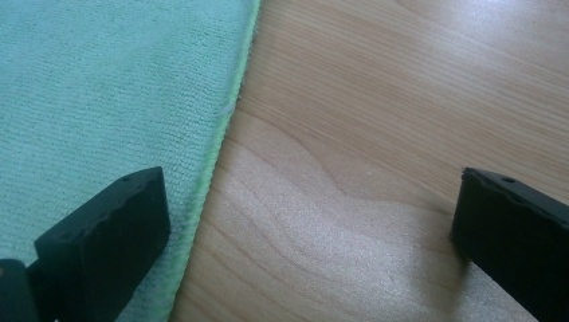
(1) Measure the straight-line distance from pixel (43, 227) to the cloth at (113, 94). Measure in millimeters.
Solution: 48
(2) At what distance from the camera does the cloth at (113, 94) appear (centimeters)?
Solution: 10.3
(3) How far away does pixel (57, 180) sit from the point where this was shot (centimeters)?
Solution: 9.0
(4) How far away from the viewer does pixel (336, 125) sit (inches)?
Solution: 4.5
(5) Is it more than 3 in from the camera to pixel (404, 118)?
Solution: yep
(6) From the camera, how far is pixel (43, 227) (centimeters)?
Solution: 8.4
